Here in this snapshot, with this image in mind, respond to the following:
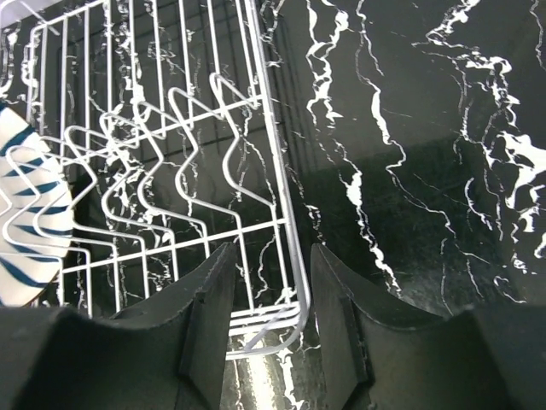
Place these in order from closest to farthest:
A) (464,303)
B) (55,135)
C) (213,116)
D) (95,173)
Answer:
(464,303) < (213,116) < (95,173) < (55,135)

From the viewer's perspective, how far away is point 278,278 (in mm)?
273

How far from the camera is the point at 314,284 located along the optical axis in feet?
0.463

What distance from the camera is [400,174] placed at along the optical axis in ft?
0.867

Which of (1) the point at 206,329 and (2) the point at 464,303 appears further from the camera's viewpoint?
(2) the point at 464,303

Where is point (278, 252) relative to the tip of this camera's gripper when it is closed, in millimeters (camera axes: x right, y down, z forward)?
(4, 17, 128)

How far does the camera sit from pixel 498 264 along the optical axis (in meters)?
0.233

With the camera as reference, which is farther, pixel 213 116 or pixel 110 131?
pixel 110 131

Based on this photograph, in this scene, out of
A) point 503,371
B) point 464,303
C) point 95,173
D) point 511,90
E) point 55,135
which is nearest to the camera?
point 503,371

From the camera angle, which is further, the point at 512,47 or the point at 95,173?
the point at 95,173

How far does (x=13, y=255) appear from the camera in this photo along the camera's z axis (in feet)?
0.874

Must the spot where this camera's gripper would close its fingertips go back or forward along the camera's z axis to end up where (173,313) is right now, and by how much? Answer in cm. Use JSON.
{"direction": "back", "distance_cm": 7.4}

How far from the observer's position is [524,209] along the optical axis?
9.28 inches

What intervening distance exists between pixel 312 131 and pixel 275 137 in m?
0.032

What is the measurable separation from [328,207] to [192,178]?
13.1 centimetres

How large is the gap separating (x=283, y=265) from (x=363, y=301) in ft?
0.632

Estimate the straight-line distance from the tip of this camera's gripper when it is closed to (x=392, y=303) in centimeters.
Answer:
7.4

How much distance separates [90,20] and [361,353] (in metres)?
0.486

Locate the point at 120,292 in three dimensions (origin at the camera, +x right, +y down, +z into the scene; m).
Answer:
(-0.145, 0.078, 0.310)

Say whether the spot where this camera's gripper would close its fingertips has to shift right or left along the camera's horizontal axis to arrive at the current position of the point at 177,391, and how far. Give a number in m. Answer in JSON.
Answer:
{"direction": "left", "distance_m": 0.018}

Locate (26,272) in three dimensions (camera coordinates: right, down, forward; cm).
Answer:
(-20.4, 5.2, 27.0)

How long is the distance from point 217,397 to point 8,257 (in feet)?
0.816

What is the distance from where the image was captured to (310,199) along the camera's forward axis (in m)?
0.280

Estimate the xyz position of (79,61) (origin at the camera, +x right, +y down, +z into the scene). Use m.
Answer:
(-0.232, -0.174, 0.390)

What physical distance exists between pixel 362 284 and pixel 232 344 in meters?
0.206

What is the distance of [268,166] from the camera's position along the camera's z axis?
29.6 cm

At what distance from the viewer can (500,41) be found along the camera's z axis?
0.264m
